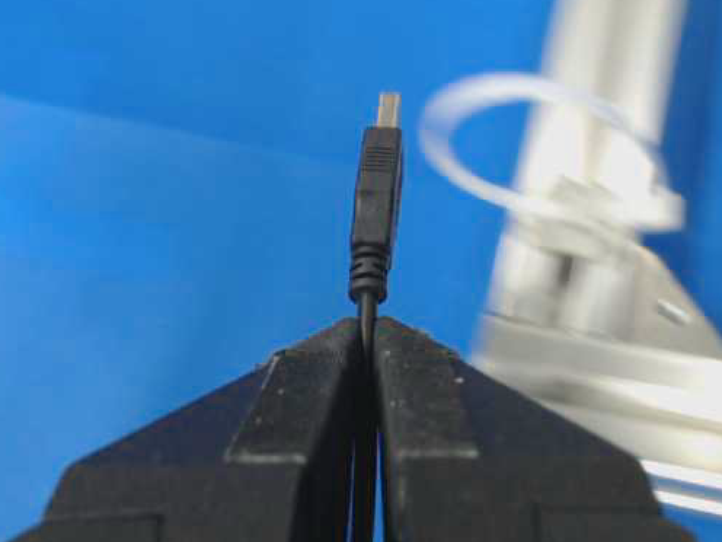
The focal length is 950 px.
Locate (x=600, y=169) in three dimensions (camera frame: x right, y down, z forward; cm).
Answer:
(6.1, -2.6, 24.1)

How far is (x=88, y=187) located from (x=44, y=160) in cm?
1.7

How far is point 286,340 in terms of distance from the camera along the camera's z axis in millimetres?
249

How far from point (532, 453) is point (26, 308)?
0.20 metres

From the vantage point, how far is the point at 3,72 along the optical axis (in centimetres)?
29.5

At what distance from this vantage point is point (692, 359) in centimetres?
21.4

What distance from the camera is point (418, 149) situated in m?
0.28

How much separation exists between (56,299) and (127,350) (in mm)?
26

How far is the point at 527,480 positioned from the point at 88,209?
0.709 feet

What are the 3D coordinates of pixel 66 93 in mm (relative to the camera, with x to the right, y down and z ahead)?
(-89, -54, 290)

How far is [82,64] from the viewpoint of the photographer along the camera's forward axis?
29.5cm

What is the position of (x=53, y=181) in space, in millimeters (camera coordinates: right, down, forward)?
(-89, -26, 275)

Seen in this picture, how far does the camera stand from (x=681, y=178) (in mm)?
269

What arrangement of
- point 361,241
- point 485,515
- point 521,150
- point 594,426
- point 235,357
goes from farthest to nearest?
point 521,150 > point 235,357 > point 594,426 > point 361,241 > point 485,515

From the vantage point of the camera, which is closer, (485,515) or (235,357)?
(485,515)

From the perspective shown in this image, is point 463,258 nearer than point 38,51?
Yes

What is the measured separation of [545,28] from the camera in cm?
29.5

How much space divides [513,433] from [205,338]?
170mm

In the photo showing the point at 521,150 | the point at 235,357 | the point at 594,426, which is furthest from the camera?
the point at 521,150

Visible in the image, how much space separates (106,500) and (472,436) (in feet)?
0.11

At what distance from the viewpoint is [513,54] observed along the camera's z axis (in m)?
0.29

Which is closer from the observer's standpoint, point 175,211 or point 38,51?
point 175,211

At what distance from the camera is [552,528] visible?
7.1 centimetres
